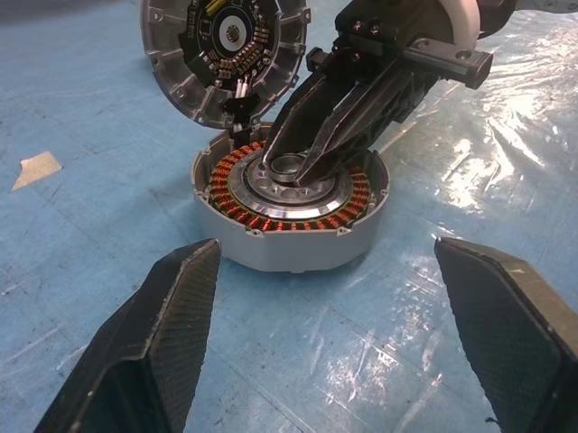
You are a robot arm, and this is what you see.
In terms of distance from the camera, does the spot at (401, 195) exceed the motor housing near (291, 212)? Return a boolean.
True
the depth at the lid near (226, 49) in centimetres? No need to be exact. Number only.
17
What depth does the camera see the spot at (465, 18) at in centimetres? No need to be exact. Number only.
16
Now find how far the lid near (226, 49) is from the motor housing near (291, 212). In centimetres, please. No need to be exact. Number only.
9
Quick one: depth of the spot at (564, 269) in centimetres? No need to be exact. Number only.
17
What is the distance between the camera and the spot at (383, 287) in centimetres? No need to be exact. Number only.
16
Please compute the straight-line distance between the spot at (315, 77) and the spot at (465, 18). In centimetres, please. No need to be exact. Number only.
7
